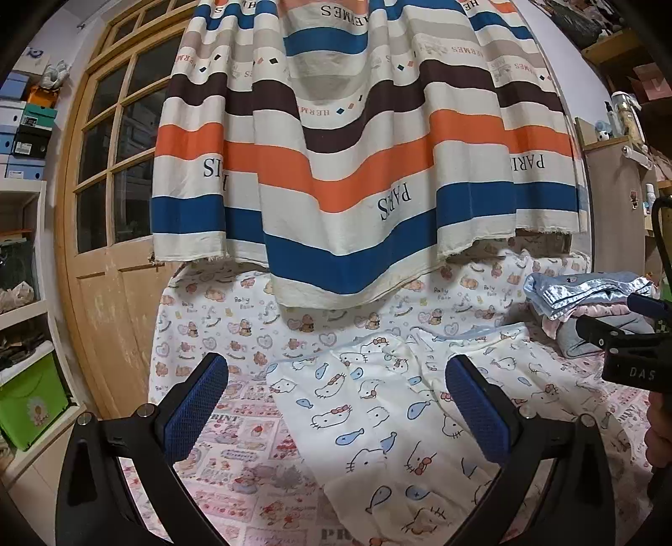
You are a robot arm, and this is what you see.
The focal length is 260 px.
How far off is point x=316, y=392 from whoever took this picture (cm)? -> about 34.2 cm
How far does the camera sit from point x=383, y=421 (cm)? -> about 26.6 cm
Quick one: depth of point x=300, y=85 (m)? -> about 0.442 m
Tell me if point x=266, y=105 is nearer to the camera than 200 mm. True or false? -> false
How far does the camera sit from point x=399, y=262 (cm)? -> about 46.3 cm
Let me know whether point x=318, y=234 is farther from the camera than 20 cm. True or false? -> true
